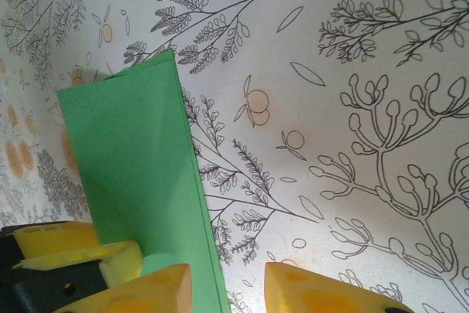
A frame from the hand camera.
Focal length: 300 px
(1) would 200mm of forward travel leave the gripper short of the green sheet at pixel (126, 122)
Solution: no
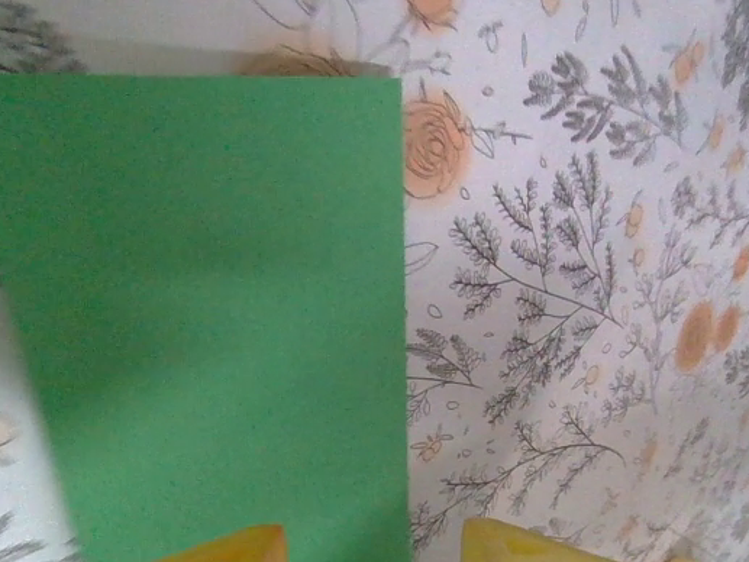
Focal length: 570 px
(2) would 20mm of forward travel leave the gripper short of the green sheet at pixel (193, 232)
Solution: yes
